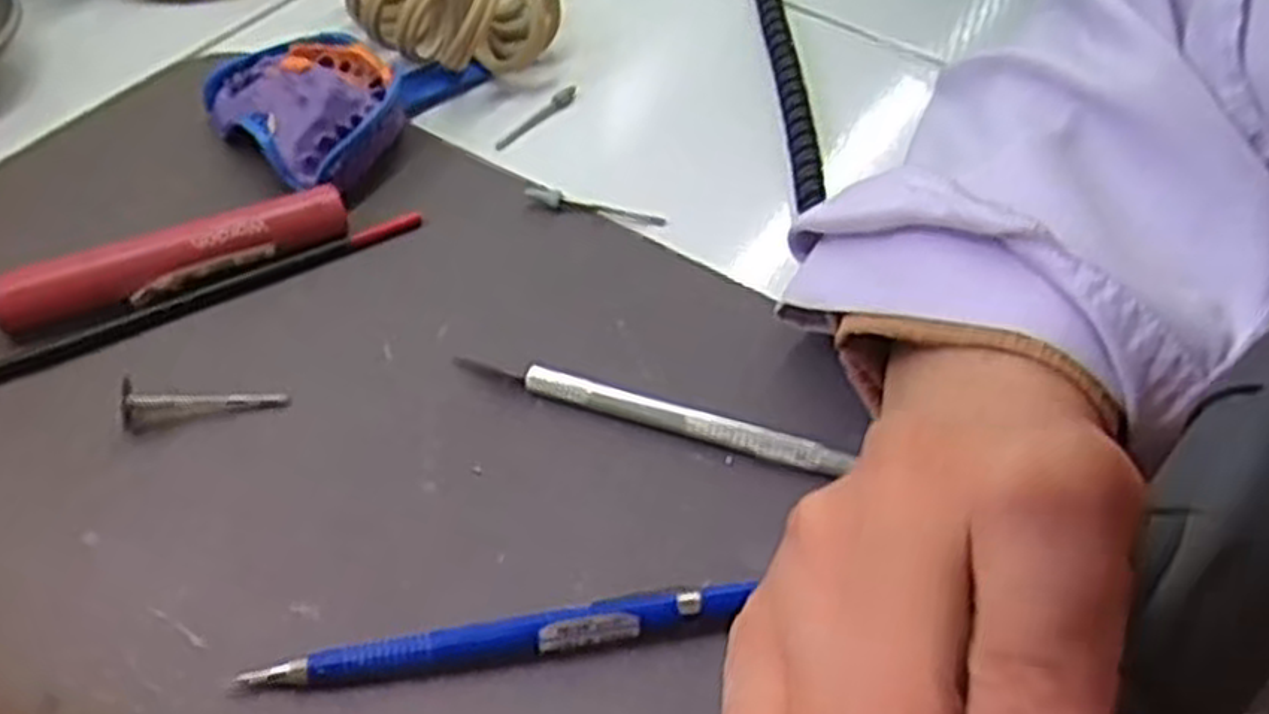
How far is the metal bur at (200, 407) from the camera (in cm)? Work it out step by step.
Edges: (121, 389), (287, 406)
Actual span ≈ 4.8 cm
Apparent span = √((287 - 121)² + (406 - 389)²) = 167 px
Focal length ≈ 1090 px
Depth = focal length · actual span / apparent span = 1090 · 4.8 / 167 = 31.3 cm
